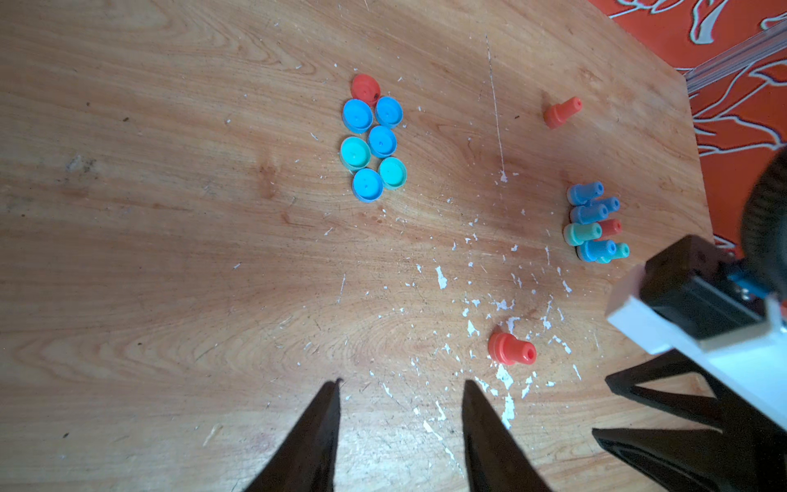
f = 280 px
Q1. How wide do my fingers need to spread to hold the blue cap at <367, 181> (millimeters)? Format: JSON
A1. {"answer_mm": 28}

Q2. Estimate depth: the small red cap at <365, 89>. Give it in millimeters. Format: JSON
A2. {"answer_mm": 253}

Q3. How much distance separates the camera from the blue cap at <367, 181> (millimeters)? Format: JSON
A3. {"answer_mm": 237}

